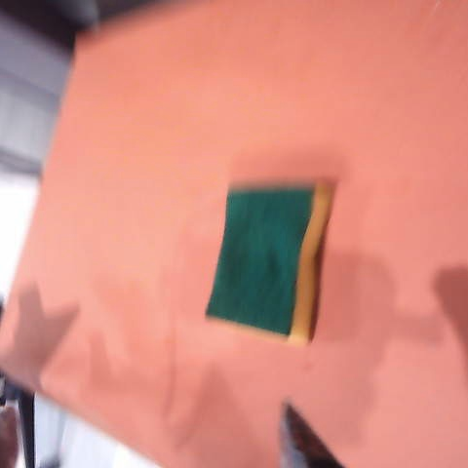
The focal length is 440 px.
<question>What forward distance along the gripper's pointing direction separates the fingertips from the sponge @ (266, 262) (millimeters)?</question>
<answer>184 millimetres</answer>
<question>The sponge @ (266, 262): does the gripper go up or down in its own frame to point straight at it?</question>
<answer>down</answer>
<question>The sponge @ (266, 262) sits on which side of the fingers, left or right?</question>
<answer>right</answer>
